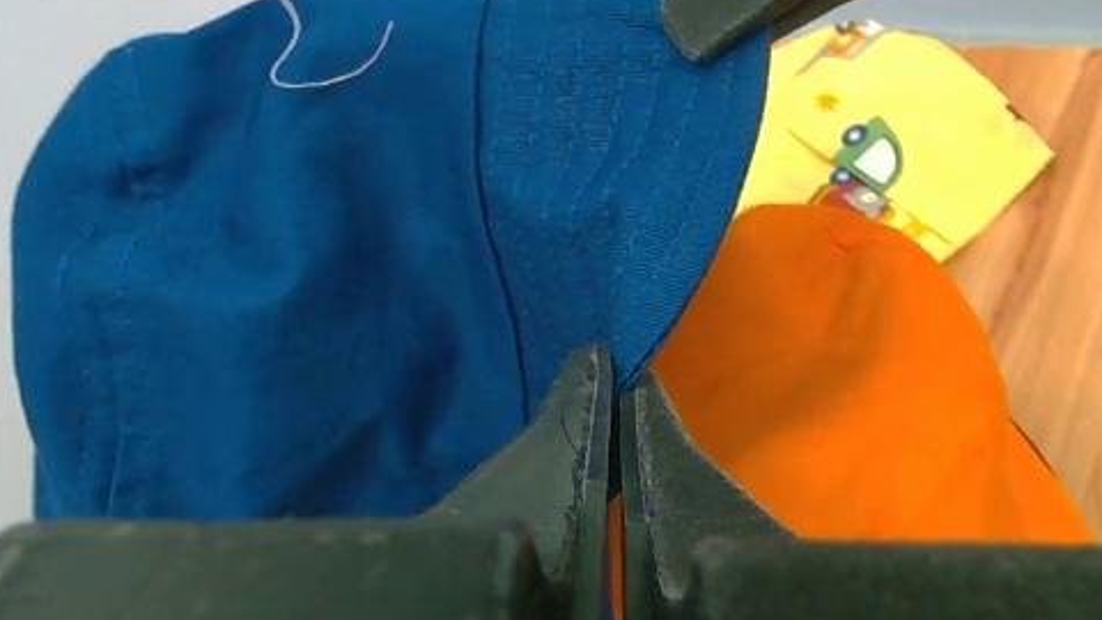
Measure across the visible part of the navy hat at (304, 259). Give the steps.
Physical span ~ 13.5 cm
Edge pixels: (14, 316), (742, 174)
Span in pixels = sqrt((742 - 14)**2 + (316 - 174)**2) = 742 px
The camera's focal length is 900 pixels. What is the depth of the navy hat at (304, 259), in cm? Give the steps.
Depth = focal length * physical span / span in pixels = 900 * 13.5 / 742 = 16.4 cm
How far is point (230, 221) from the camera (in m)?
0.169
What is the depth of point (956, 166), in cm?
59.4
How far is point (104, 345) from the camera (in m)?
0.161
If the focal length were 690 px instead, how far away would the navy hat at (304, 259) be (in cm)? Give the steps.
Depth = focal length * physical span / span in pixels = 690 * 13.5 / 742 = 12.6 cm
